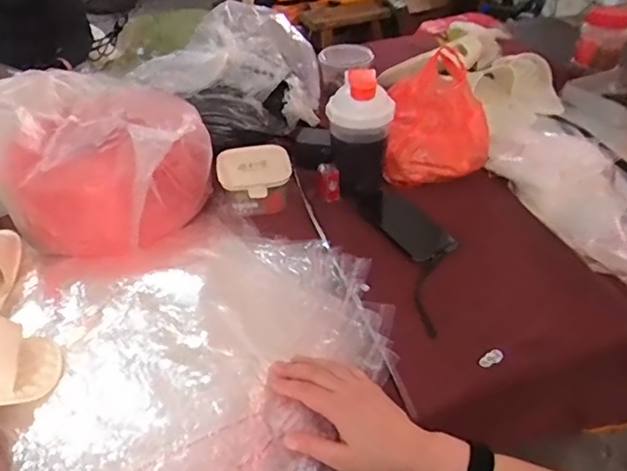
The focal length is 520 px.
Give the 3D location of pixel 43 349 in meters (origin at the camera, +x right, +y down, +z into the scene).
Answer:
(-0.290, 0.122, 0.558)

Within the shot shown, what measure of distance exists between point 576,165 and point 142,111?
2.262ft

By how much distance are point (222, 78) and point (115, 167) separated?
1.282 feet

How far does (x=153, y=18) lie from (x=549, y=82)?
1127mm

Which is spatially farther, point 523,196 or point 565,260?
point 523,196

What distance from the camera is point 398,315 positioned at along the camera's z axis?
0.81 m

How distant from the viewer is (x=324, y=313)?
0.61 m

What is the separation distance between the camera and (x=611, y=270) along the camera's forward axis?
733 millimetres

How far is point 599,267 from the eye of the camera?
0.73m

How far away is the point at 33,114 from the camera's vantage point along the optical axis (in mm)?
797

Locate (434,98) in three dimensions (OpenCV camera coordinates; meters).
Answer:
(0.220, -0.249, 0.947)

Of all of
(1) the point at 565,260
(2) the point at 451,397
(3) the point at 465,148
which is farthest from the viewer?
(3) the point at 465,148

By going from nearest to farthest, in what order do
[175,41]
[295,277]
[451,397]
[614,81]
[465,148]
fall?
[295,277] → [451,397] → [465,148] → [614,81] → [175,41]

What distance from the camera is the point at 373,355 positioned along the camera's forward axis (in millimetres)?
587

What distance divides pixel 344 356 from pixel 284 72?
2.034ft

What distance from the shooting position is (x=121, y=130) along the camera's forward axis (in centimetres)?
71.2

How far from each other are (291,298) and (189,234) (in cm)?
20.5

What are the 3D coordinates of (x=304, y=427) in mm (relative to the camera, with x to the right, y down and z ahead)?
(-9, 199, 539)

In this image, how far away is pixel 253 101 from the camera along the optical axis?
993 millimetres

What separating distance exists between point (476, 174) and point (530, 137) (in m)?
0.17

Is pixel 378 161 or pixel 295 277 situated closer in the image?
pixel 295 277

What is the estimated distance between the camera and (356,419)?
1.622 ft
